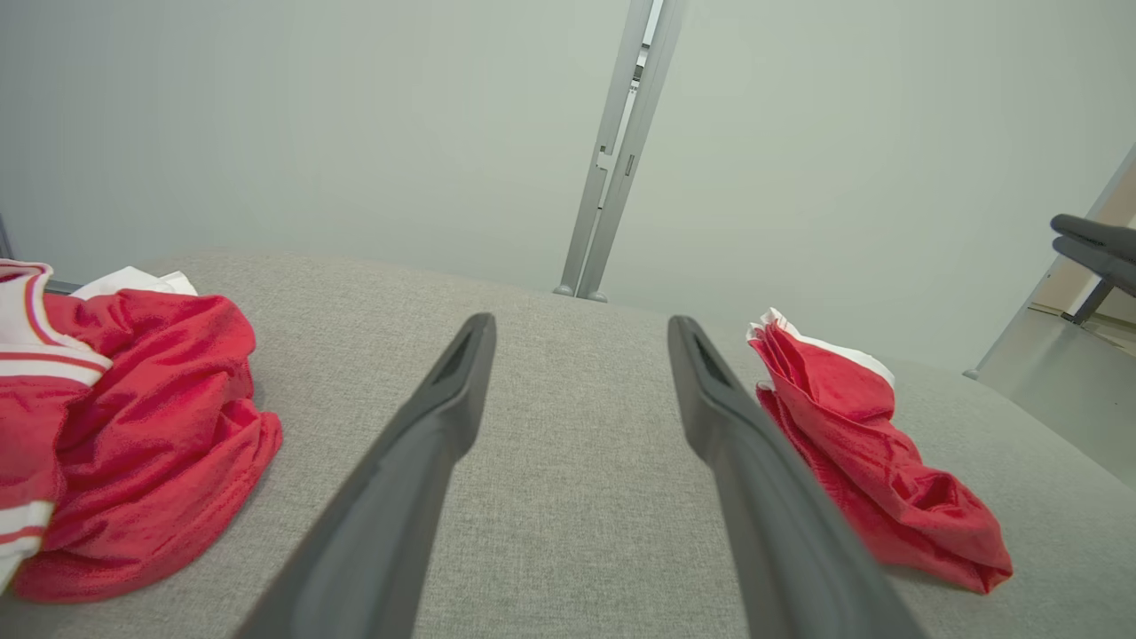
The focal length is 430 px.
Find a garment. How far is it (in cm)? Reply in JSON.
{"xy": [928, 529], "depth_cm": 23.3}
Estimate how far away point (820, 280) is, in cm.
86.4
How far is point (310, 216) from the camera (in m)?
0.737
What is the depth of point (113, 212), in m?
0.705
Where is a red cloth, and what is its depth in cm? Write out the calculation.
Location: (167, 445)
Opposite edges: (139, 587), (170, 294)
Span in pixels = sqrt((170 - 139)^2 + (587 - 294)^2) = 295 px
Real span: about 13.5 cm
Distance from the camera = focal length * real span / span in pixels = 430 * 13.5 / 295 = 19.7 cm
